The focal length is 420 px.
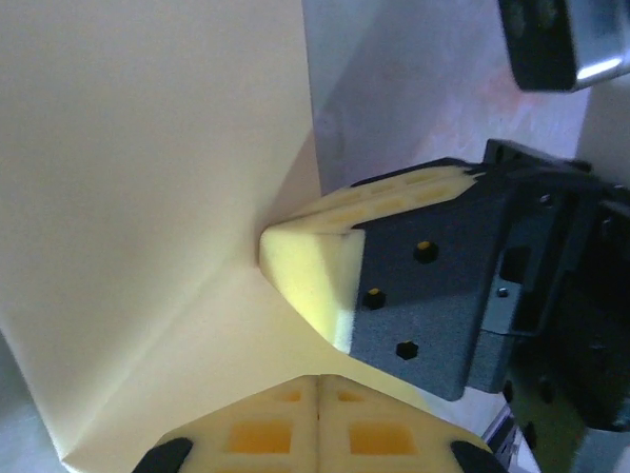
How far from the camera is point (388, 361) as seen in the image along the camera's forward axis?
0.110 meters

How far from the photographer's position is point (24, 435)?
0.290ft

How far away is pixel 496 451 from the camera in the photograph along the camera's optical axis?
428mm

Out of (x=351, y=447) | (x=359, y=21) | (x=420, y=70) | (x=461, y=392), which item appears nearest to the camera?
(x=351, y=447)

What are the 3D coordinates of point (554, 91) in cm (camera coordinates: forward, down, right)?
(10.8, -3.8, 6.3)

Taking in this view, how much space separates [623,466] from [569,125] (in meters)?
0.411

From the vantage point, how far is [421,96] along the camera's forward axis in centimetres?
18.7

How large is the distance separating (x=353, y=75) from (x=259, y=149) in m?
0.051

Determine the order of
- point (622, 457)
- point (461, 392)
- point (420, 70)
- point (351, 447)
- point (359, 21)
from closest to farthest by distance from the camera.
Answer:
point (351, 447) → point (622, 457) → point (461, 392) → point (359, 21) → point (420, 70)

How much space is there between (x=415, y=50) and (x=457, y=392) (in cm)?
13.8

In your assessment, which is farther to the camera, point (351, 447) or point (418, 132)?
point (418, 132)

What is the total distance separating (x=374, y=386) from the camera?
0.206 m

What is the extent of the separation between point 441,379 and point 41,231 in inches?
4.02

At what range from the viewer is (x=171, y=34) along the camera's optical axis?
96mm

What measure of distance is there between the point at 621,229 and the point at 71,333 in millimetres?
127

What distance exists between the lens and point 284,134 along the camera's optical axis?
129 millimetres

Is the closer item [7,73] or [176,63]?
[7,73]

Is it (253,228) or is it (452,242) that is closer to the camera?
(452,242)

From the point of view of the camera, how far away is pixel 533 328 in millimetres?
109

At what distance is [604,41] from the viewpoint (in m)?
0.090

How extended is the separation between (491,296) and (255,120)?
8.0 cm

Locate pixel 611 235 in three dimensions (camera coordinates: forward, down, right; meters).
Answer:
(0.097, 0.000, 0.070)

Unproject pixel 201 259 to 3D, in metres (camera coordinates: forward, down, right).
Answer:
(0.115, 0.006, -0.031)
